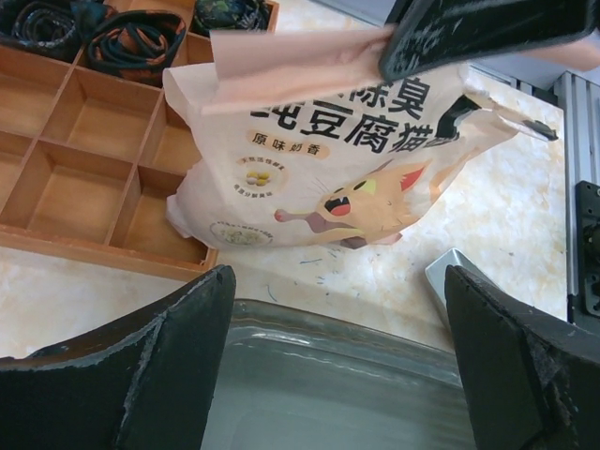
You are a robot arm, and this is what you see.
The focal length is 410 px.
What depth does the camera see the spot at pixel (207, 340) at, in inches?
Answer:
~4.8 inches
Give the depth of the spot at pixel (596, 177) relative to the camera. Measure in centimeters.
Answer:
~56.5 centimeters
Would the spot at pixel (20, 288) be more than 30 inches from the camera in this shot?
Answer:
nope
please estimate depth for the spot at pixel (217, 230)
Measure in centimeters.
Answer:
~31.8 centimeters
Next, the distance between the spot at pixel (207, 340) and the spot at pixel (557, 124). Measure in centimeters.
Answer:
~66.4 centimeters
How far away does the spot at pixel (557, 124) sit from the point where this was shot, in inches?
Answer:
~23.3 inches
